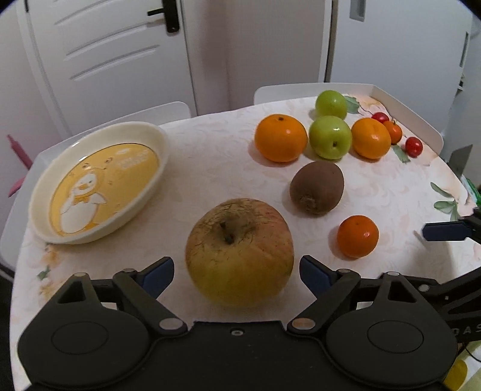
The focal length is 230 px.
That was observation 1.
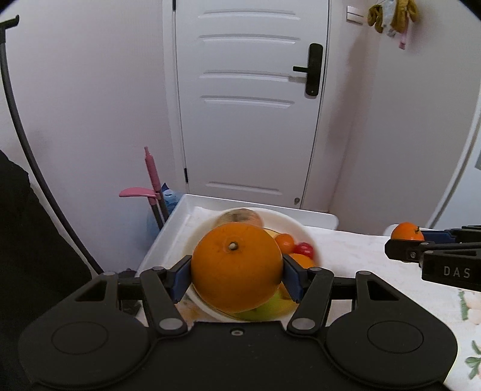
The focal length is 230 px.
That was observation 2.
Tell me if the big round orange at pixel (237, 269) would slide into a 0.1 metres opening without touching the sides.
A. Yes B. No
A
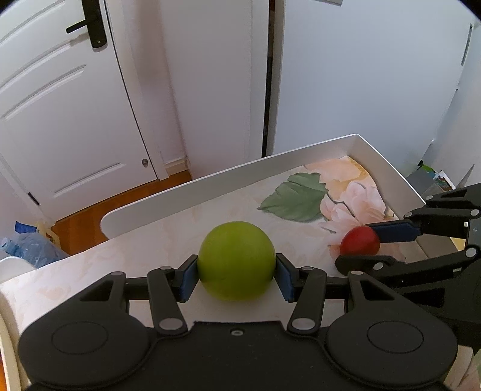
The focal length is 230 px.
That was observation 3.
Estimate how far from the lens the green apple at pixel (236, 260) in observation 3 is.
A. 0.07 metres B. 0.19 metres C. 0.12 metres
C
